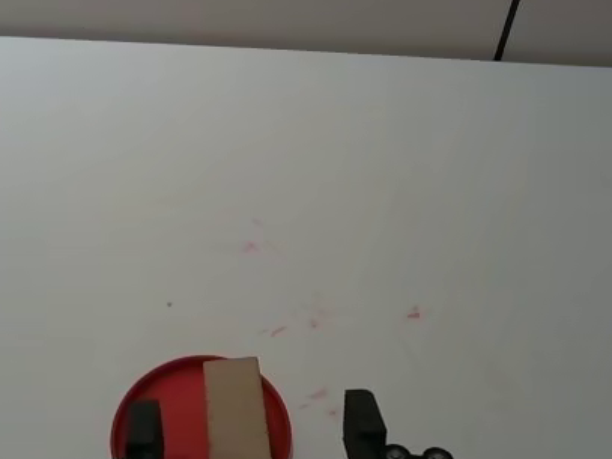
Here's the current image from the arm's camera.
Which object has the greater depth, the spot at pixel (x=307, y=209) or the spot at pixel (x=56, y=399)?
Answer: the spot at pixel (x=307, y=209)
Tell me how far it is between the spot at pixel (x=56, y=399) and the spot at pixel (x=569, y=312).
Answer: 21.9 centimetres
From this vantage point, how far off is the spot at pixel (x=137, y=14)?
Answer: 40.3 centimetres
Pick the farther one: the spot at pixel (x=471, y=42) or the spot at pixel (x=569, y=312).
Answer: the spot at pixel (x=471, y=42)
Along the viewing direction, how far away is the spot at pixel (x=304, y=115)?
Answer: 36.1 centimetres
